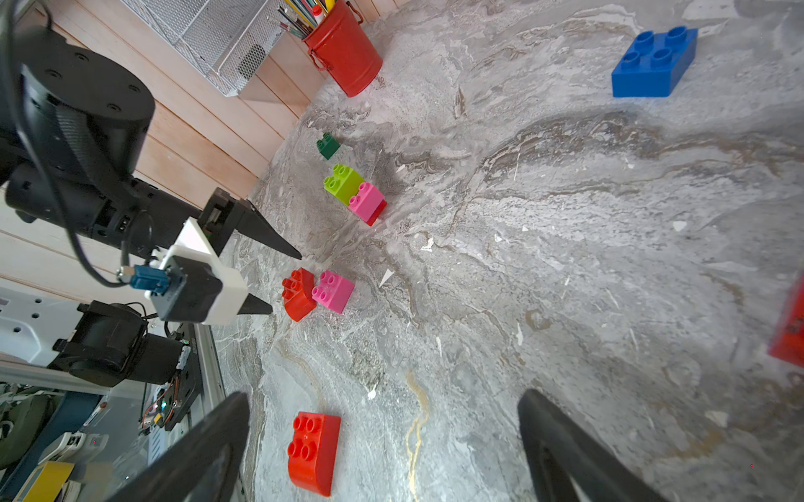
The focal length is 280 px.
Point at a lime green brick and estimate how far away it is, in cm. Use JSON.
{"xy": [341, 183], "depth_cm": 29.0}
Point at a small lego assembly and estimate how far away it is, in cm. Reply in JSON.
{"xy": [316, 429], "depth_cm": 21.6}
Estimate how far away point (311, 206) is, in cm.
44.8
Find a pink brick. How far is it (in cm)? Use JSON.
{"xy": [367, 201], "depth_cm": 29.3}
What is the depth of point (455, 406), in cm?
18.2
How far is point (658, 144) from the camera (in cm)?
17.7
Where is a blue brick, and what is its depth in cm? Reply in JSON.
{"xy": [651, 67], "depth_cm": 18.1}
